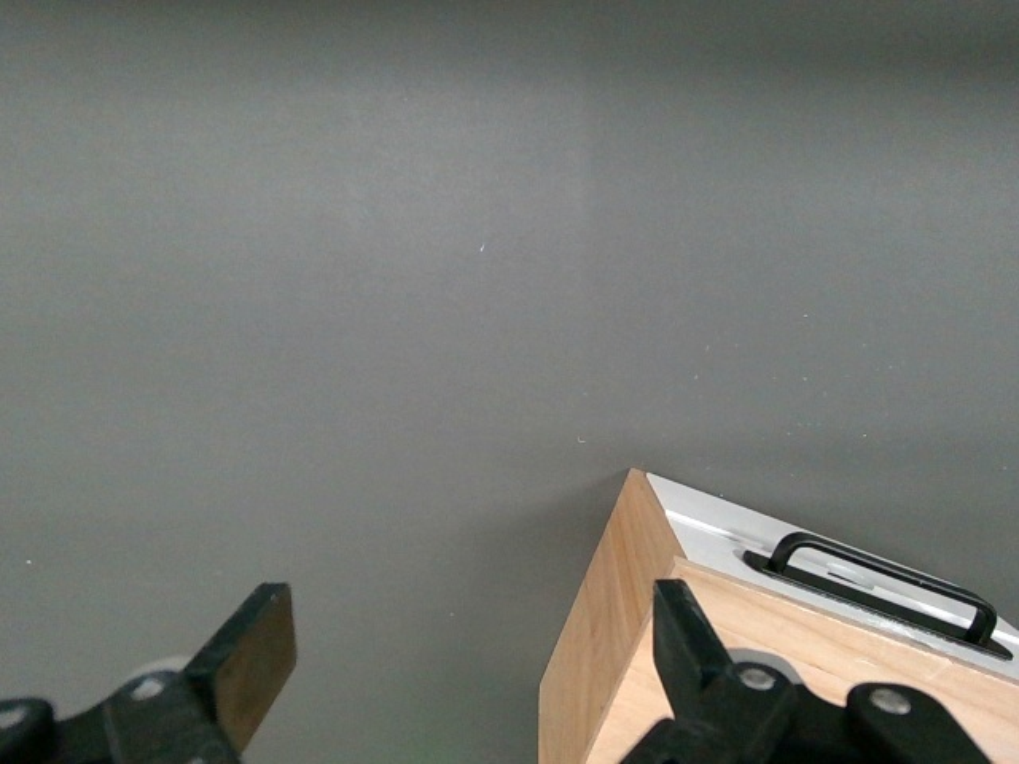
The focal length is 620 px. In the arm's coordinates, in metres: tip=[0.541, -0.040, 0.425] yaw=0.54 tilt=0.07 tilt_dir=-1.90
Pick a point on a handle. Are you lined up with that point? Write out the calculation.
Handle: at (903, 573)
Spot straight below the gripper: (530, 392)
Error right in the image ≈ 0.275 m
Error up in the image ≈ -0.113 m
Image right, in the arm's axes = (cos(yaw), sin(yaw)) = (cos(0.54), sin(0.54)) = (0.858, 0.514)
Image up, in the arm's axes = (-sin(yaw), cos(yaw)) = (-0.514, 0.858)
Move = error right × image right + error up × image up = 0.275 × (0.858, 0.514) + (-0.113) × (-0.514, 0.858) = (0.294, 0.044) m
Target = tip + move = (0.541, -0.040) + (0.294, 0.044) = (0.835, 0.004) m
Length of the move = √(0.294² + 0.044²) = 0.297 m
Lined up (within 0.02 m)? 0.297 ≥ 0.02, so no
